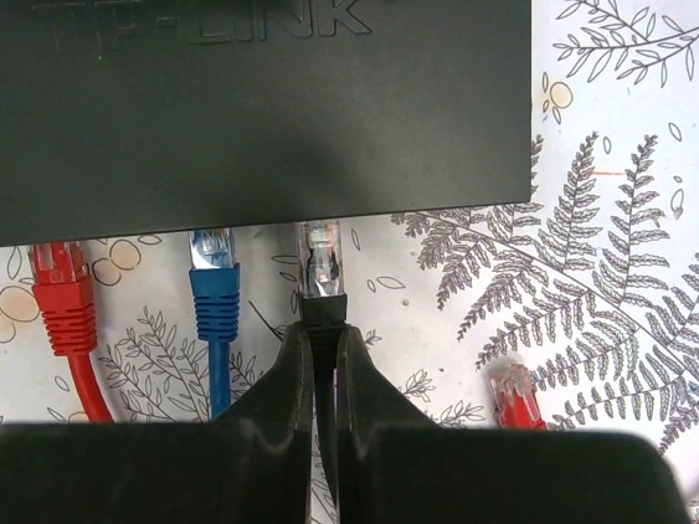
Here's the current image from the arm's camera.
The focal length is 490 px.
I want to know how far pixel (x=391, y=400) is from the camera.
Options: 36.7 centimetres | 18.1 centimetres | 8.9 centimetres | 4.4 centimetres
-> 8.9 centimetres
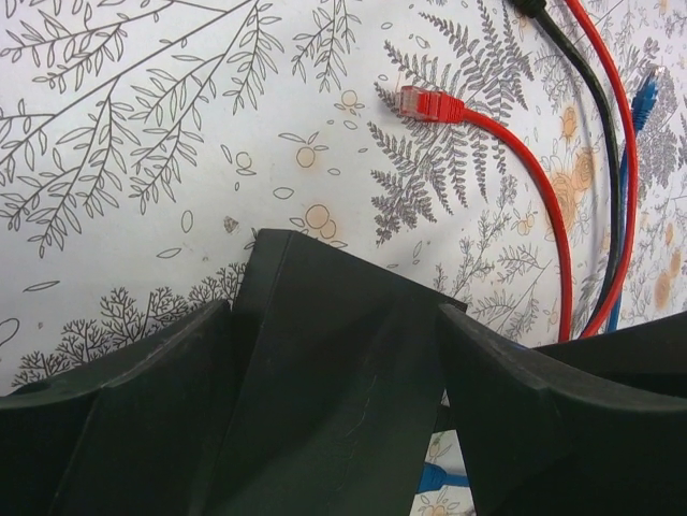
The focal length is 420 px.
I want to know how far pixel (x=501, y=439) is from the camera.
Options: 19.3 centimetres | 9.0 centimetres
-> 9.0 centimetres
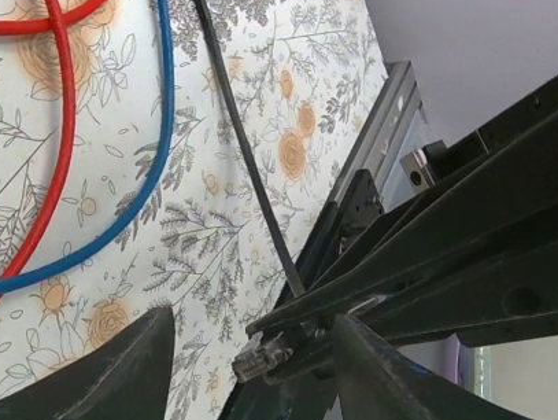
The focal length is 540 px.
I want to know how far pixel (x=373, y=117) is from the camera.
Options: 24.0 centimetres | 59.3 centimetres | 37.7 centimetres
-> 59.3 centimetres
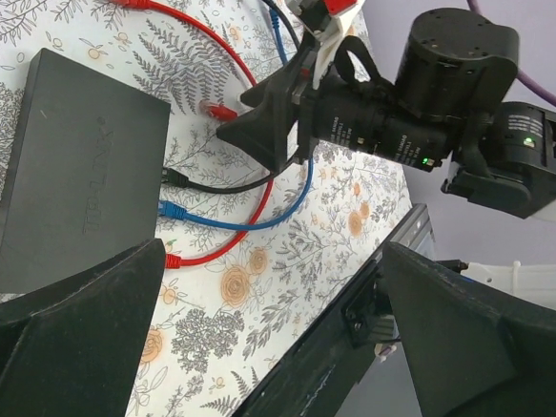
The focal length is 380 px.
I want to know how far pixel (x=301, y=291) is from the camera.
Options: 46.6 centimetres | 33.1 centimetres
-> 46.6 centimetres
